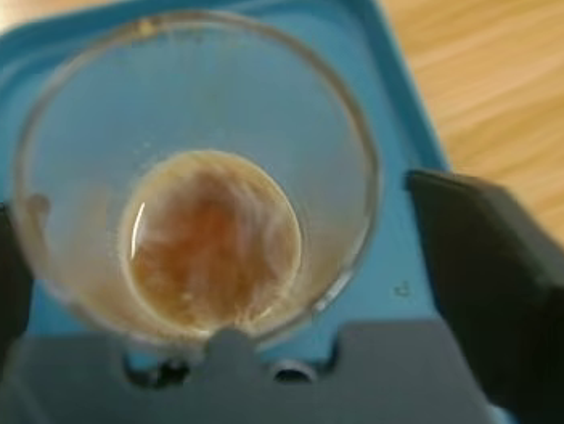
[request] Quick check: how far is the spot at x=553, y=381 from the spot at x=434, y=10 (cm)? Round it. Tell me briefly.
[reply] Around 18 centimeters.
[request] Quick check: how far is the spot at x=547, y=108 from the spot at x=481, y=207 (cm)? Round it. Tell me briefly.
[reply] Around 14 centimeters.
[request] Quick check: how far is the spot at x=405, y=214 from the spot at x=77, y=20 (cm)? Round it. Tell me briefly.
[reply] Around 15 centimeters.
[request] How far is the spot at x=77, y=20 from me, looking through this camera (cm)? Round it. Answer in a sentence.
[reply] The spot at x=77, y=20 sits about 19 centimeters away.
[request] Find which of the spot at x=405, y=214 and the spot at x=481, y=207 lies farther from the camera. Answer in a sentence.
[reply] The spot at x=405, y=214 lies farther out.
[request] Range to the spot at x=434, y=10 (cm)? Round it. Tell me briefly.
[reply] Around 22 centimeters.
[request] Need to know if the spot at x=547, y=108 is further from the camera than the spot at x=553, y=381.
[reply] yes
